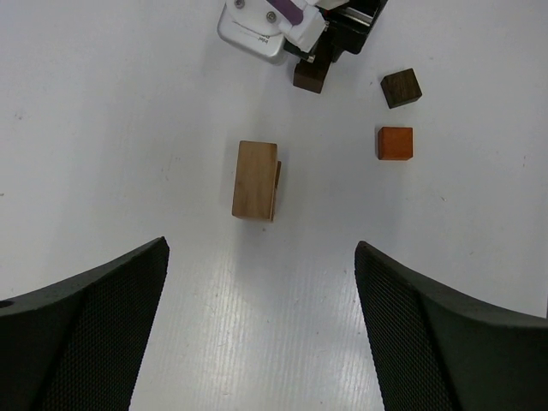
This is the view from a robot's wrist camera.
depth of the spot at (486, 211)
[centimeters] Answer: 32.8
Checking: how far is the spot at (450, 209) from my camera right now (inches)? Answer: 12.9
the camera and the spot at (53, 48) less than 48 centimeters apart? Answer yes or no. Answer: yes
